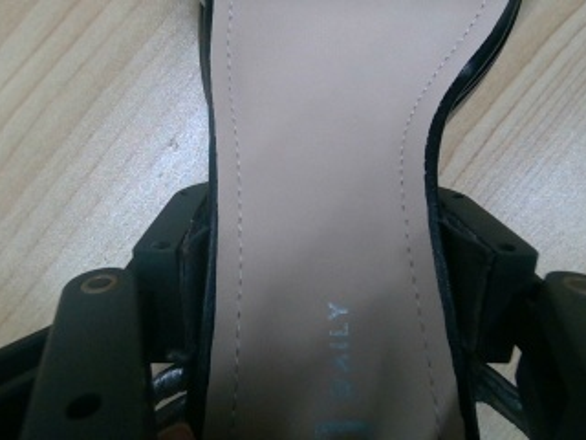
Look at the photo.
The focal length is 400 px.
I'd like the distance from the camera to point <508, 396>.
7.1 centimetres.
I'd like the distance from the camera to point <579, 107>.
11.9 centimetres.
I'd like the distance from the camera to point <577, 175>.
11.9 centimetres.
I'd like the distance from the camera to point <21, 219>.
11.0 centimetres.
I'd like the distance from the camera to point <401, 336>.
6.8 centimetres.
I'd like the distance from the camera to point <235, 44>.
8.5 centimetres.
